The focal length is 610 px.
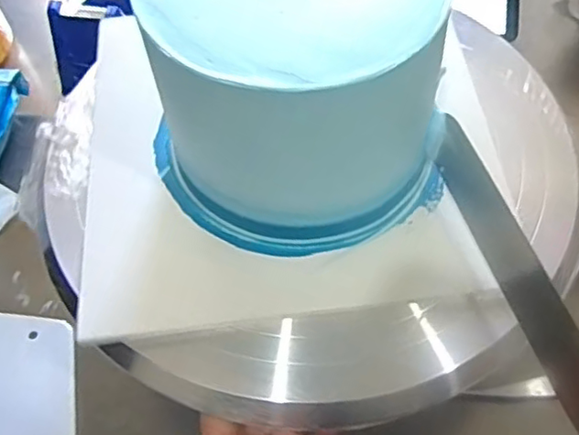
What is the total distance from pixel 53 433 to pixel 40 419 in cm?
1.3

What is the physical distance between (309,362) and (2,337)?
0.692 feet

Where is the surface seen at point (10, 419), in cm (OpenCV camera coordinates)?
(-17.7, 13.0, 39.3)

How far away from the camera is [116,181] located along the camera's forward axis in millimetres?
322

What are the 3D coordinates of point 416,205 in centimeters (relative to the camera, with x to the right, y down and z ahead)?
(6.5, -0.6, 30.5)

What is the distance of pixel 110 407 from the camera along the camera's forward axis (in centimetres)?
39.7

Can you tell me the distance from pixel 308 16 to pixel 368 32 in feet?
0.079

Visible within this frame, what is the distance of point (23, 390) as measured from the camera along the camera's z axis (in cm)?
40.3

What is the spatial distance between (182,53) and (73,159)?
139 mm

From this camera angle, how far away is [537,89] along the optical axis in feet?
1.160

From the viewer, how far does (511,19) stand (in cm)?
54.2

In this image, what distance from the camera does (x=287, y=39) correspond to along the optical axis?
0.231 m

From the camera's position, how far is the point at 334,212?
0.974ft

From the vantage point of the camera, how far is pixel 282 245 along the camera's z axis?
0.297 m

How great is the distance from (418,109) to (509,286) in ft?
0.303

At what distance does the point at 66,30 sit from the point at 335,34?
0.309 m

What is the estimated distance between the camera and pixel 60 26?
1.541 ft

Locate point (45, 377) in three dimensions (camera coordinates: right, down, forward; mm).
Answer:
(-160, 107, 407)
